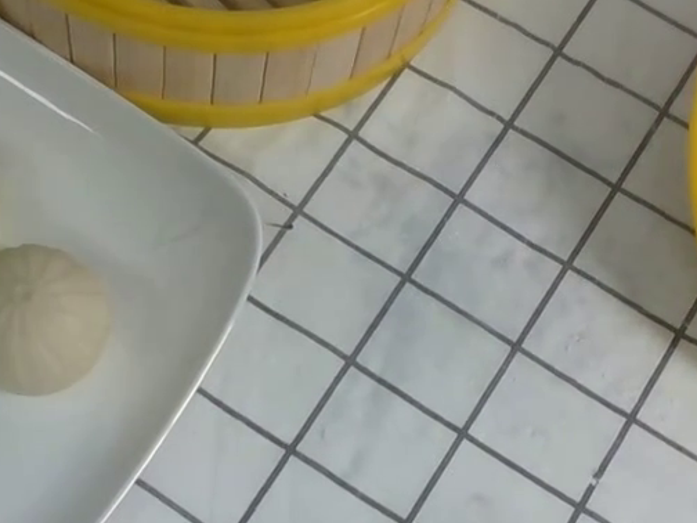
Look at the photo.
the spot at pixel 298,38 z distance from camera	0.444 metres
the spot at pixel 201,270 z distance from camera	0.450 metres
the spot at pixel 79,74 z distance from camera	0.465 metres
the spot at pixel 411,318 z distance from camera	0.467 metres
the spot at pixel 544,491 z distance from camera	0.446 metres
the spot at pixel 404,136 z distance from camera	0.500 metres
